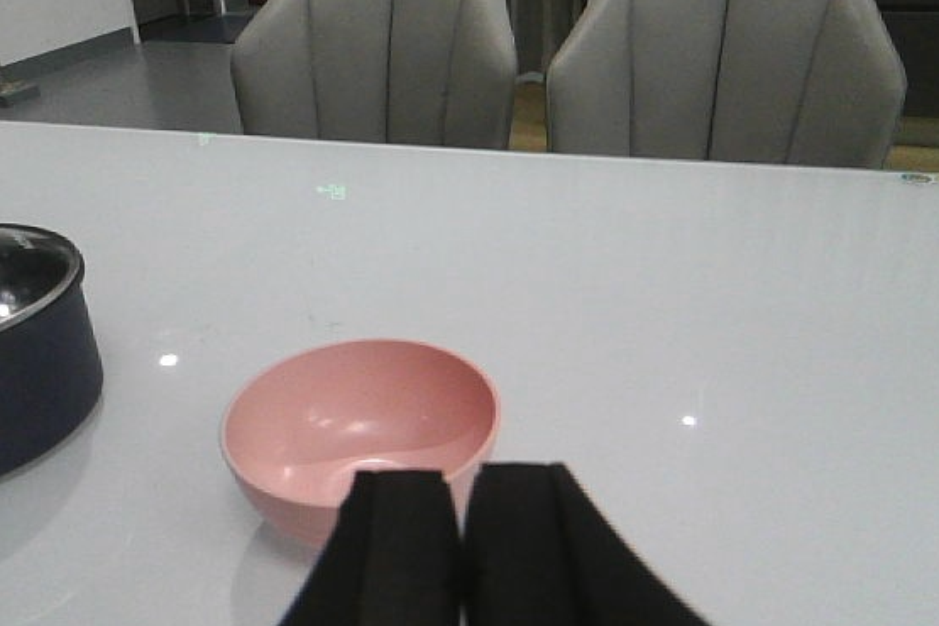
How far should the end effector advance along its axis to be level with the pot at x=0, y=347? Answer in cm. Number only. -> 29.6
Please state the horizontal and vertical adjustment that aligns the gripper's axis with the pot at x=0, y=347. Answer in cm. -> 23.1 to the left, then 10.2 down
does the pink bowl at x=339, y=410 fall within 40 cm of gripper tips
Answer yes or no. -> yes
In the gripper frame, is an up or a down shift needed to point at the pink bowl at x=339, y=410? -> down
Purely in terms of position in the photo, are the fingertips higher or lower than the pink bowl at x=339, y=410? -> lower
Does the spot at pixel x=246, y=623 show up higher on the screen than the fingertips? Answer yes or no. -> no
